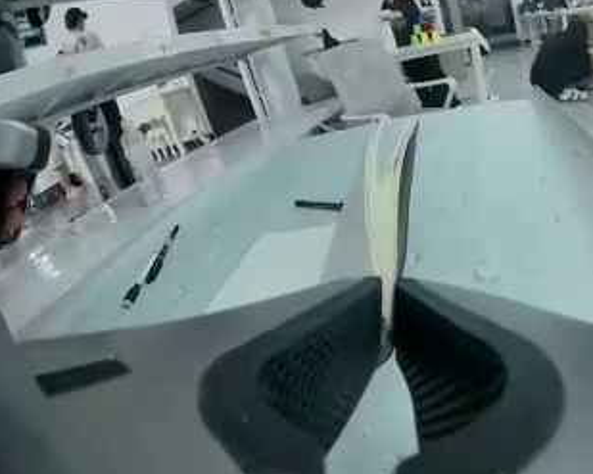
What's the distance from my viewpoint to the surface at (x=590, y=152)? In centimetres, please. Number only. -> 20.8
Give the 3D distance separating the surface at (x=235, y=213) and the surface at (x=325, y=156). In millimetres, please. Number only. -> 217
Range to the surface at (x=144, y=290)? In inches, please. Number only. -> 17.3
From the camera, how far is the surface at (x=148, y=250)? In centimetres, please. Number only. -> 52.6
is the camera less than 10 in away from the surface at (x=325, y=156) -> Nope.
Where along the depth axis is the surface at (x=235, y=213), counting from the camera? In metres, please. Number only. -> 0.535
